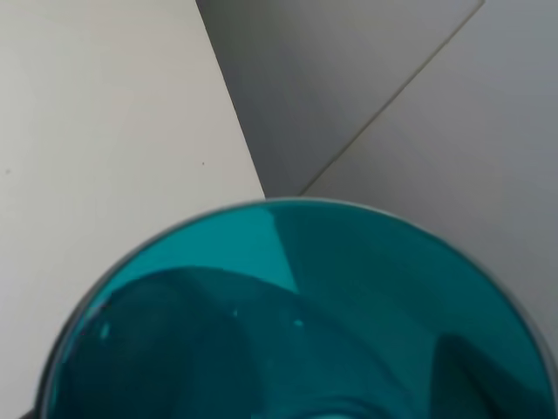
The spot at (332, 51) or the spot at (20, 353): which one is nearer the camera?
the spot at (20, 353)

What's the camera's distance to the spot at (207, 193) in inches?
13.5 in

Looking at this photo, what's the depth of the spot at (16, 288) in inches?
9.5 in

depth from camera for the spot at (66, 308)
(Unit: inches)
9.9 in

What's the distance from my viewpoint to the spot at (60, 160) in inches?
11.5 in

